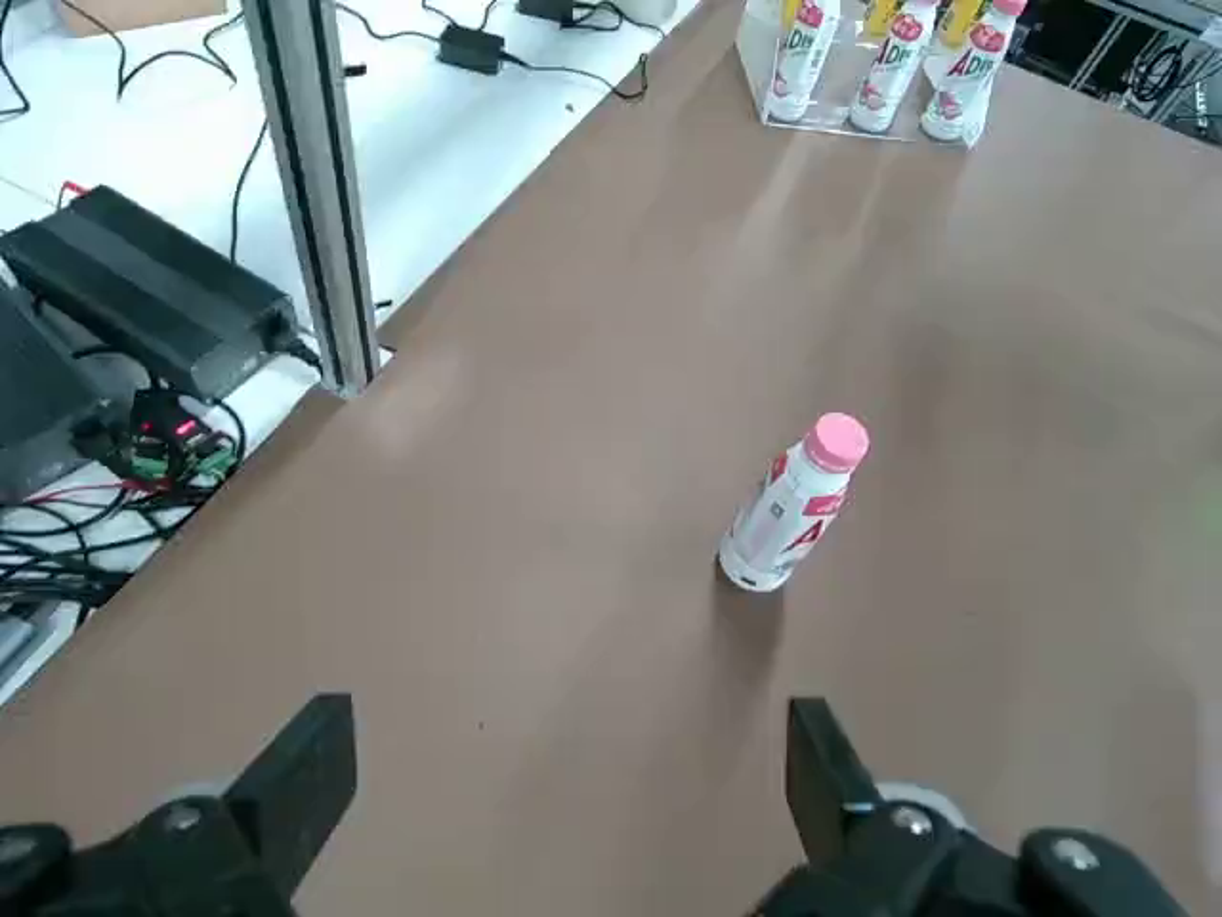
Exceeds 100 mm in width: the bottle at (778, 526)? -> no
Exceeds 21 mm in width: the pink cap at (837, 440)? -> yes
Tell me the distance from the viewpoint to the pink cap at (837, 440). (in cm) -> 50.7 cm
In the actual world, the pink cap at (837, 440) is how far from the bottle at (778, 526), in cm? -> 9.2 cm
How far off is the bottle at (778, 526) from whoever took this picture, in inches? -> 22.4 in
